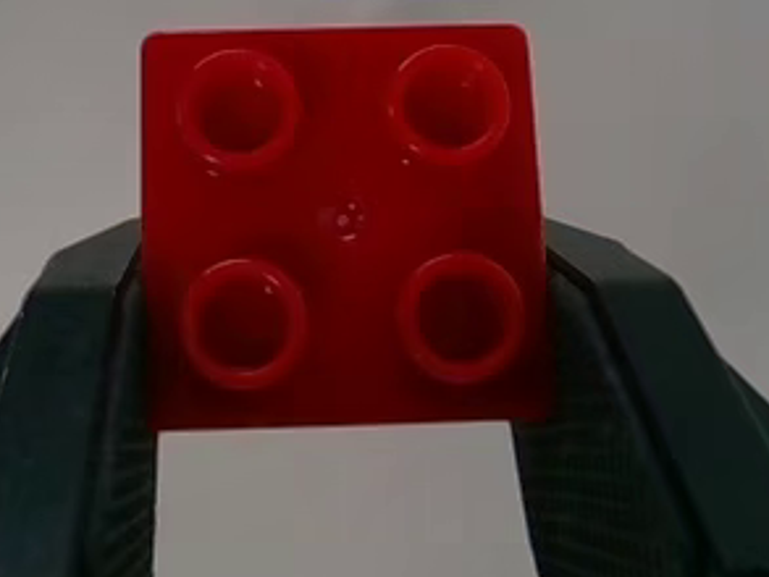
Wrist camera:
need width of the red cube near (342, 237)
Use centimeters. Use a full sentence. The red cube near (342, 237) has a width of 3 cm.
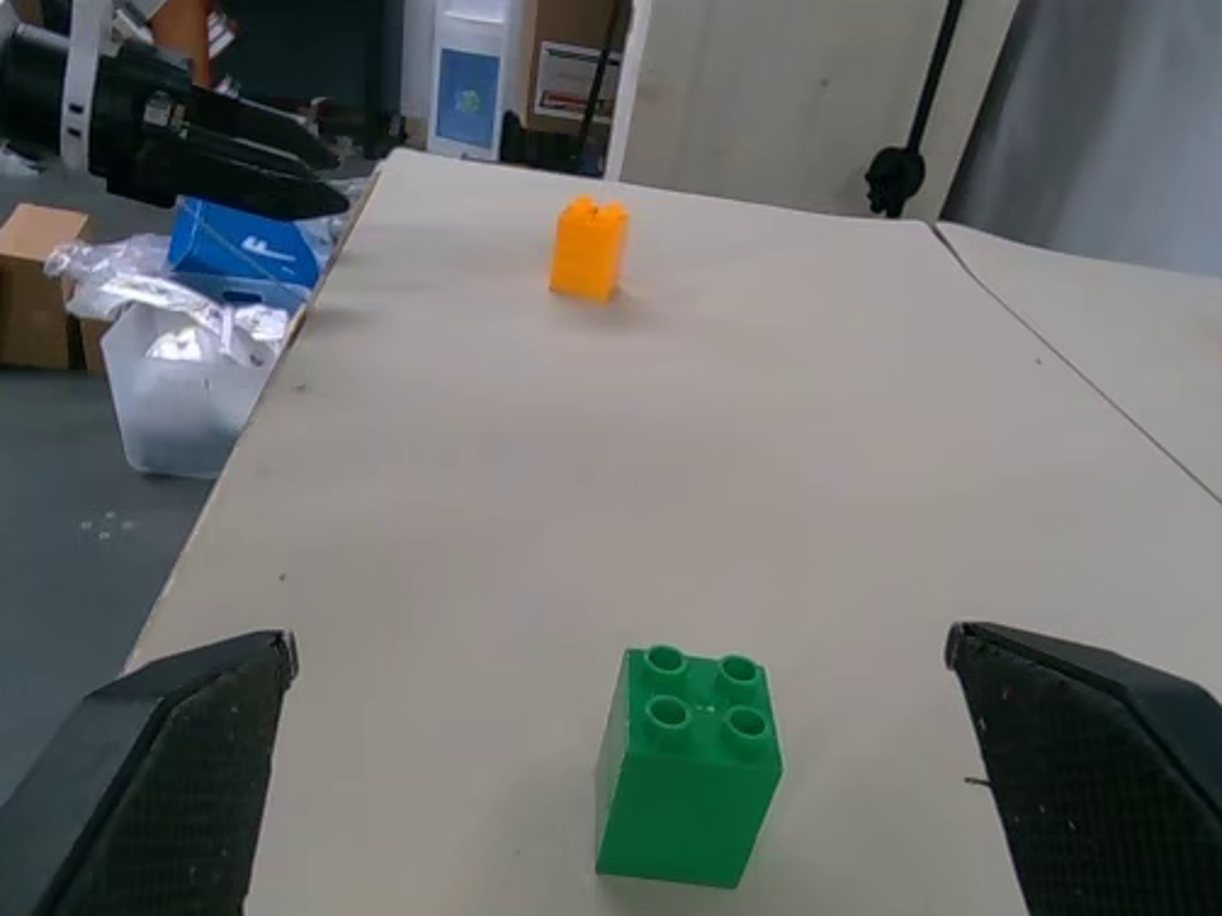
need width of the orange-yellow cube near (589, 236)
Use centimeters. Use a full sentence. The orange-yellow cube near (589, 236) has a width of 3 cm.
